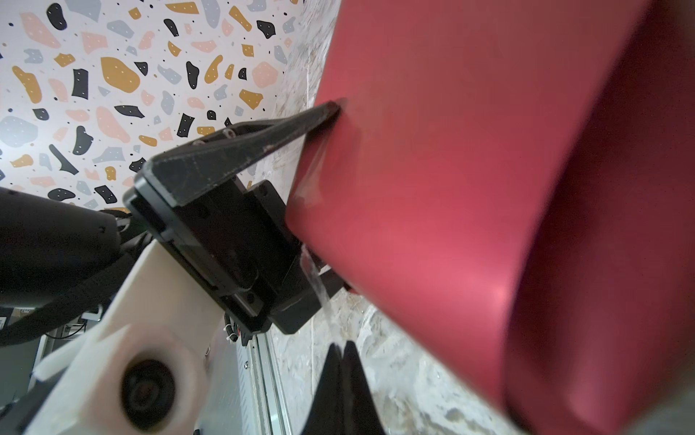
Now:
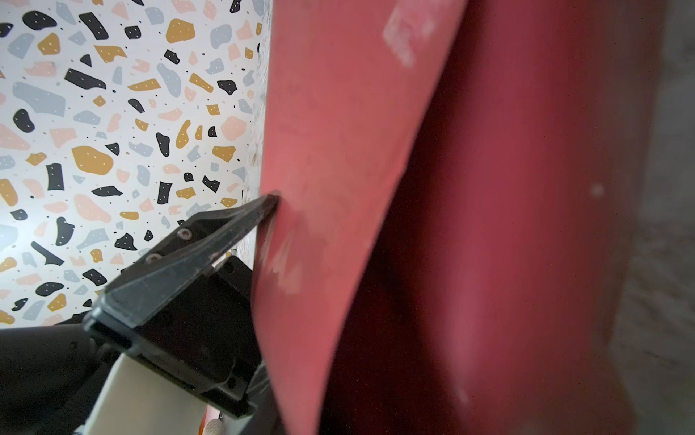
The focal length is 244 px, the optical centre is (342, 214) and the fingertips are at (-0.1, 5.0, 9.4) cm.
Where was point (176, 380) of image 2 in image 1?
[199, 277]
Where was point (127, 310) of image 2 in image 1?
[171, 186]
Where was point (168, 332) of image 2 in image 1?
[203, 224]
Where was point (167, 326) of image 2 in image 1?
[203, 218]
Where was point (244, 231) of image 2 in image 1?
[304, 128]
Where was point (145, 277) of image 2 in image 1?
[195, 154]
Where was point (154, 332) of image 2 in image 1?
[190, 220]
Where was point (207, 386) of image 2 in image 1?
[229, 289]
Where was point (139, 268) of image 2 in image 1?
[186, 148]
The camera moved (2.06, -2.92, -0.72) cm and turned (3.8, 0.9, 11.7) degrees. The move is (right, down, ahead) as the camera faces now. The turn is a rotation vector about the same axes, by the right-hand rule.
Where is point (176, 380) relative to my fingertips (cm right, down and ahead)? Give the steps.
Match in image 1: (199, 277)
Lens distortion: small, but non-square pixels can throw off triangulation
Depth ≈ 12.6 cm
Right of the camera ≈ -8.6 cm
Down from the camera ≈ 8.1 cm
Offset = (right, down, depth) − fingertips = (-8.6, 8.1, 12.6) − (-0.1, 5.0, 9.4) = (-8.5, 3.1, 3.2) cm
Between the fingers? no
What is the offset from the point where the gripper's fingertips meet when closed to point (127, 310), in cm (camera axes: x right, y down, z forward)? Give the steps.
Match in image 1: (171, 186)
Lens distortion: small, but non-square pixels can throw off triangulation
Depth ≈ 10.6 cm
Right of the camera ≈ -9.4 cm
Down from the camera ≈ 3.9 cm
Offset = (right, down, depth) − fingertips = (-9.4, 3.9, 10.6) − (-0.1, 5.0, 9.4) = (-9.3, -1.1, 1.2) cm
Between the fingers? no
